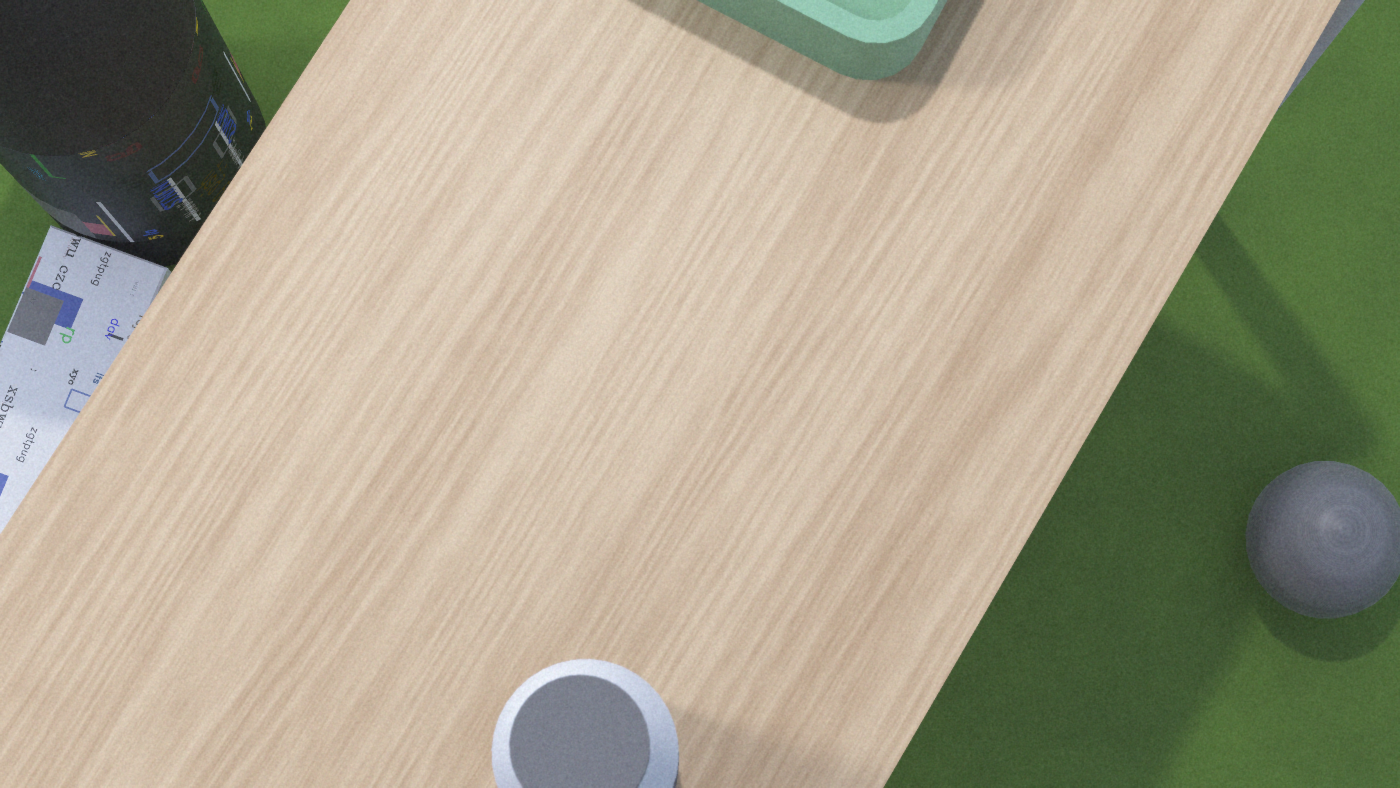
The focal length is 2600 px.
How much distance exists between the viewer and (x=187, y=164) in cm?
88.7

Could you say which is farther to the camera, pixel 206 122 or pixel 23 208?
pixel 23 208

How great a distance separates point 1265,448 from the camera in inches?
38.24

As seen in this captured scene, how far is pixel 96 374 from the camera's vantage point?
0.932 m

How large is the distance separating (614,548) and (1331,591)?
0.337 meters

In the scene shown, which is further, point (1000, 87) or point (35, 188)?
point (35, 188)

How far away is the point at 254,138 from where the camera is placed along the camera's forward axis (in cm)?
95.4

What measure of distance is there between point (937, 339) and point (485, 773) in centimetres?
16.5

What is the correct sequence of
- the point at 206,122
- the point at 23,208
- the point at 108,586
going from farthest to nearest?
the point at 23,208 → the point at 206,122 → the point at 108,586

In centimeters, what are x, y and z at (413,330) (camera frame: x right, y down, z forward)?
(-7.6, -1.7, 69.4)

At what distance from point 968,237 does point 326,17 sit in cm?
38.2

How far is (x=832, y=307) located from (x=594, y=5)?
0.106 metres

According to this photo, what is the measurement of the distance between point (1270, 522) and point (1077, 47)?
27.3cm

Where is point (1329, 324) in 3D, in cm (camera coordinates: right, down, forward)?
(23.7, -2.6, 98.0)

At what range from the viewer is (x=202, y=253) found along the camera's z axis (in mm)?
697

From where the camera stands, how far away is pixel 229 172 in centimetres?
93.2

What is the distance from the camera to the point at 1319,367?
97.7 centimetres

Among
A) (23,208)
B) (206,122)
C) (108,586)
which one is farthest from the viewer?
(23,208)

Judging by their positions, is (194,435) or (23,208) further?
(23,208)

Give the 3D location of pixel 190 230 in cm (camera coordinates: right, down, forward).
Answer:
(-18.6, -6.0, 94.7)

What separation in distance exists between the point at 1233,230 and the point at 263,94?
0.373 m

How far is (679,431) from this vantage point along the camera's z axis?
2.262 ft

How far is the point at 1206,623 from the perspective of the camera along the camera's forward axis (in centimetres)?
95.9
